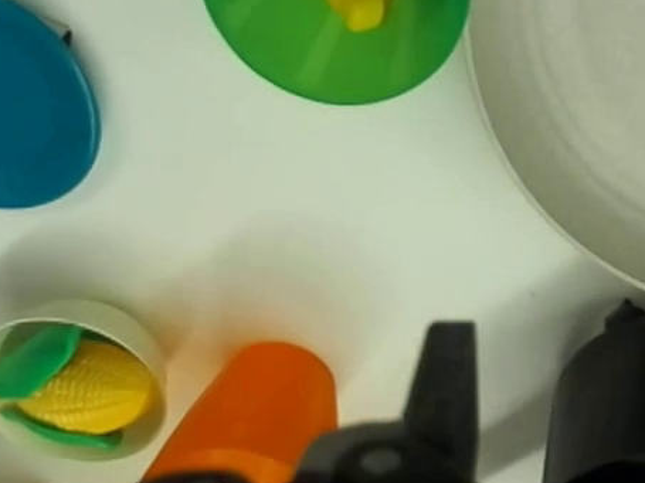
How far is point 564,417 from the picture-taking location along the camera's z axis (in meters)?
0.415

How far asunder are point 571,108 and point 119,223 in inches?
7.79

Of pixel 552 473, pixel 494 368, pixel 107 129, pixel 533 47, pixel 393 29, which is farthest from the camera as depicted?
pixel 494 368

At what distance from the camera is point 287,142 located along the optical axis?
424mm

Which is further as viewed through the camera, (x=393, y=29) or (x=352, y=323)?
(x=352, y=323)

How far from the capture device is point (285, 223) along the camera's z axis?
1.464ft

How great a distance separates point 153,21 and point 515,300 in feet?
0.601

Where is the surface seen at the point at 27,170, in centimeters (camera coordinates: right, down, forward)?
(-11.3, -2.8, 44.6)

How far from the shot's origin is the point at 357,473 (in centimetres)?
11.6

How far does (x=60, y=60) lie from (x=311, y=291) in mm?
136

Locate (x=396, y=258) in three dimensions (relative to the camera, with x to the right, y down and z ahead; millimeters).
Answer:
(31, 7, 446)

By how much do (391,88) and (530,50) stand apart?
0.073m

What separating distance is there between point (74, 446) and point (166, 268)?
97 mm

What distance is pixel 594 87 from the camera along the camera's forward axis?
374mm

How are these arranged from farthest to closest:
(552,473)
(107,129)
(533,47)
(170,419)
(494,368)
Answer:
(170,419) > (494,368) > (107,129) > (552,473) > (533,47)

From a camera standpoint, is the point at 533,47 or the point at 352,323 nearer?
the point at 533,47

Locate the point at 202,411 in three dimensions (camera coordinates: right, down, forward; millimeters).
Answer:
(-47, 70, 449)

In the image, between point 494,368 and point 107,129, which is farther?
point 494,368

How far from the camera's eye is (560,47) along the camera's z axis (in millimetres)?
367

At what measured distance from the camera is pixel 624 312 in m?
0.430

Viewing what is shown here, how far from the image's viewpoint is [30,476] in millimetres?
560

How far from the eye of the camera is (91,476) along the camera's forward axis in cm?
55.2

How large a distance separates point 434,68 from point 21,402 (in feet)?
0.866
